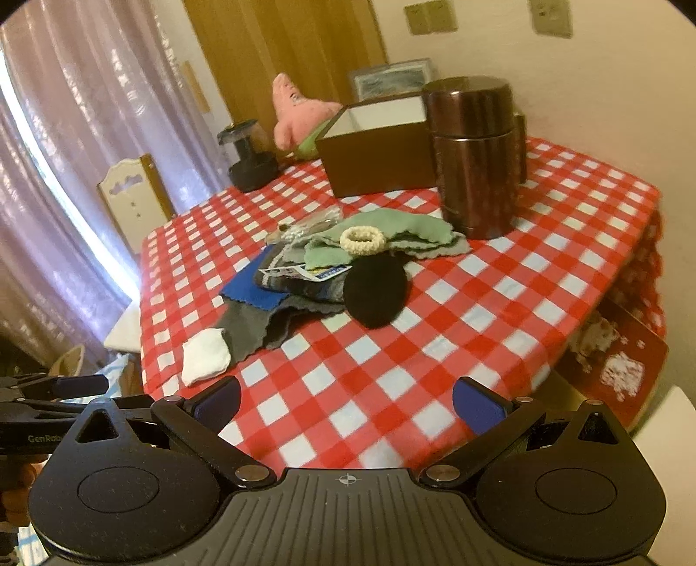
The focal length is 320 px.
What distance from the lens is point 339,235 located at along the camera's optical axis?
393mm

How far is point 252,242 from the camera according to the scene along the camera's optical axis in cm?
54.8

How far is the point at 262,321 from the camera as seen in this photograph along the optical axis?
353 mm

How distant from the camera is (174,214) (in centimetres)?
104.2

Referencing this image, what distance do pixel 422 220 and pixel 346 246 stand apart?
105mm

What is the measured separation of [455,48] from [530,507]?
34.24 inches

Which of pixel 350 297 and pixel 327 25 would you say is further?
pixel 327 25

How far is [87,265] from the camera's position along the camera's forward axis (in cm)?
130.4

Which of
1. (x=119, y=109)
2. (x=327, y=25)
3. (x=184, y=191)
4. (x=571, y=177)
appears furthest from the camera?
(x=184, y=191)

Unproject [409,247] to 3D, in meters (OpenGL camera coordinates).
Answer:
(0.074, 0.062, -0.380)

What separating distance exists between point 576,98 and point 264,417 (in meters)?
0.730

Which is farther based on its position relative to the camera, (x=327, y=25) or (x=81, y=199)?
(x=81, y=199)

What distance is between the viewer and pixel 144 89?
105.6cm

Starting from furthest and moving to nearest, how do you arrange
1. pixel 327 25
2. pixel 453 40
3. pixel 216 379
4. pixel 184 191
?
pixel 184 191, pixel 327 25, pixel 453 40, pixel 216 379

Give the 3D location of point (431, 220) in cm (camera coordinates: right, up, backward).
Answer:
(10.6, 9.8, -39.1)

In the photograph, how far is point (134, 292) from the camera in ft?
5.061

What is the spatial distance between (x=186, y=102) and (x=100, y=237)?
0.805m

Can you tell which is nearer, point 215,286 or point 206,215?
point 215,286

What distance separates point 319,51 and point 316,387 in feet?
2.816

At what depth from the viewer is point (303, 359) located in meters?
0.337

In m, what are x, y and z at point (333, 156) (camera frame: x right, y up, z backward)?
(-0.022, 0.235, -0.504)

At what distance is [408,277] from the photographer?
382 millimetres

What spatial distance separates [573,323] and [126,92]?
1760 millimetres
